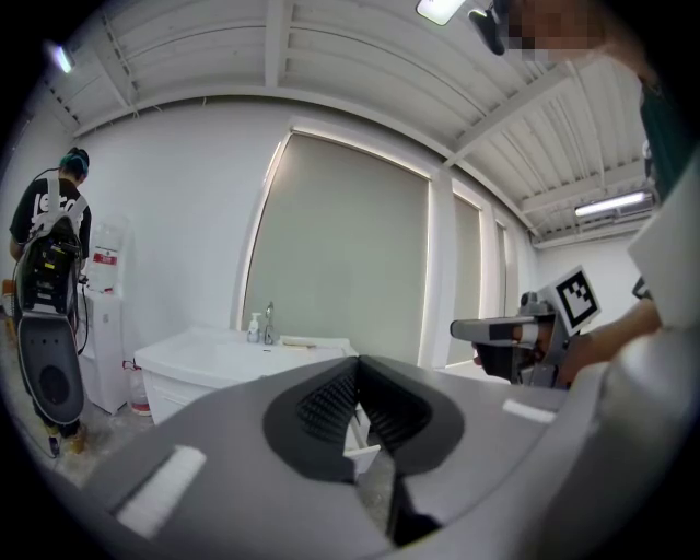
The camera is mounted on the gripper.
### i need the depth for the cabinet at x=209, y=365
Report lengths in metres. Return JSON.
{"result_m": 0.578}

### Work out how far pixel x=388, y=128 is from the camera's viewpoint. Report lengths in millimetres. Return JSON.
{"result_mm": 1362}

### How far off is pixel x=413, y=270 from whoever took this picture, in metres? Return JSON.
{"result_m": 1.515}

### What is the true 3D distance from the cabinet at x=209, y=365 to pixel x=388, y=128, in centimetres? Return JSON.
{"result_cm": 239.5}

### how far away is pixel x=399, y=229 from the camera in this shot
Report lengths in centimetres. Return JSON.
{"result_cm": 149.5}

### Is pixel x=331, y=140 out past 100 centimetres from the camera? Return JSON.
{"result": true}

